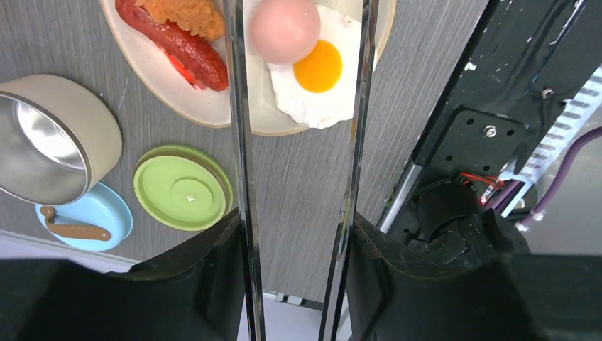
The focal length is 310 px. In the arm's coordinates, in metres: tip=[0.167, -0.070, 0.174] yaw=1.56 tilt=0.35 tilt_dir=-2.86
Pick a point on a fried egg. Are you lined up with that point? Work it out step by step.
Fried egg: pixel (314, 82)
Where the gripper would land: (312, 117)
Offset right in the picture ≈ 0.001 m
Offset up in the picture ≈ 0.029 m
Picture right, in the arm's axes = (cos(yaw), sin(yaw)) = (cos(1.56), sin(1.56)) = (0.011, 1.000)
Picture up, in the arm's axes = (-sin(yaw), cos(yaw)) = (-1.000, 0.011)
Move = offset right · picture right + offset up · picture up = 0.001 · (0.011, 1.000) + 0.029 · (-1.000, 0.011) = (-0.029, 0.001) m
Goal = tip + move = (0.167, -0.070) + (-0.029, 0.001) = (0.138, -0.069) m
Distance to move = √((-0.029)² + 0.001²) = 0.029 m
Lined up (within 0.02 m)? 0.029 ≥ 0.02, so no
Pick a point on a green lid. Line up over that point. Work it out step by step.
Green lid: pixel (180, 195)
Where the gripper would land: (312, 117)
Offset right in the picture ≈ -0.151 m
Offset up in the picture ≈ -0.111 m
Picture right, in the arm's axes = (cos(yaw), sin(yaw)) = (cos(1.56), sin(1.56)) = (0.011, 1.000)
Picture up, in the arm's axes = (-sin(yaw), cos(yaw)) = (-1.000, 0.011)
Move = offset right · picture right + offset up · picture up = -0.151 · (0.011, 1.000) + (-0.111) · (-1.000, 0.011) = (0.109, -0.152) m
Goal = tip + move = (0.167, -0.070) + (0.109, -0.152) = (0.276, -0.222) m
Distance to move = √(0.109² + (-0.152)²) = 0.187 m
Lined up before the move (within 0.02 m)? 0.187 ≥ 0.02, so no
